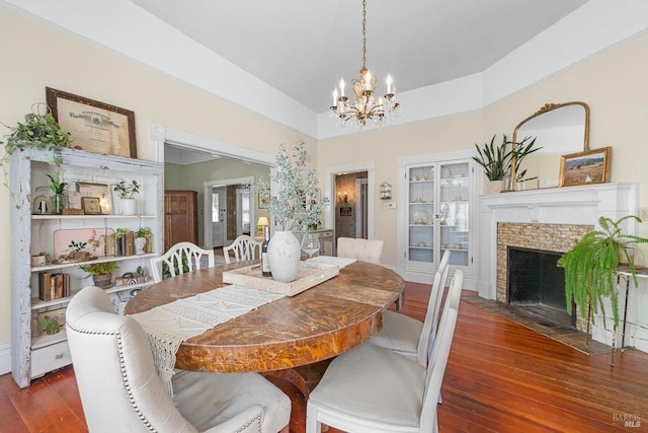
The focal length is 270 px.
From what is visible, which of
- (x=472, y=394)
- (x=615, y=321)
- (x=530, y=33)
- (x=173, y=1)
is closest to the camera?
(x=472, y=394)

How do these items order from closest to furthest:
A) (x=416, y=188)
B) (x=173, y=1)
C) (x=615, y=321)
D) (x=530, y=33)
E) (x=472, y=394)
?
(x=472, y=394) < (x=615, y=321) < (x=173, y=1) < (x=530, y=33) < (x=416, y=188)

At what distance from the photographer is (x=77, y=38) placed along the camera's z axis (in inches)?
90.9

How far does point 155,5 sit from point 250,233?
18.1ft

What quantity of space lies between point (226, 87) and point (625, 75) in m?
4.20

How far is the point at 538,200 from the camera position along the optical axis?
2.99 metres

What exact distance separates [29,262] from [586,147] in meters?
4.84

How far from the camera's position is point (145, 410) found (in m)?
0.67

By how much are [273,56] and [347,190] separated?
16.1 feet

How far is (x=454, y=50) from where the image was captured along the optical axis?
340cm

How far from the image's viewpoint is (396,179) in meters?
4.75

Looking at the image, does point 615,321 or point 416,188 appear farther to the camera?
point 416,188

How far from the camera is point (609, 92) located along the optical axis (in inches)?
101

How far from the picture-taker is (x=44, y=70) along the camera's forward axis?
7.00 ft

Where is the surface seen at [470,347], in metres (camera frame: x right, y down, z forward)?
(1.29, 1.15, 2.38)

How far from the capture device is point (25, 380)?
5.95 feet

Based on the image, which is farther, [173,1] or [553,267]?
[553,267]

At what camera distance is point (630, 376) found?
193 centimetres

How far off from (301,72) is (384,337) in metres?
3.67

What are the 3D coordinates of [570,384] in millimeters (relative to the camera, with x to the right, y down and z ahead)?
(1672, 1140, 1836)

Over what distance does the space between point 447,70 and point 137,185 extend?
4.20 metres

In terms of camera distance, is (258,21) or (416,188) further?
(416,188)

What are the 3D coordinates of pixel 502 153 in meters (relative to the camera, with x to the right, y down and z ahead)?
(2.38, -0.83, 3.60)
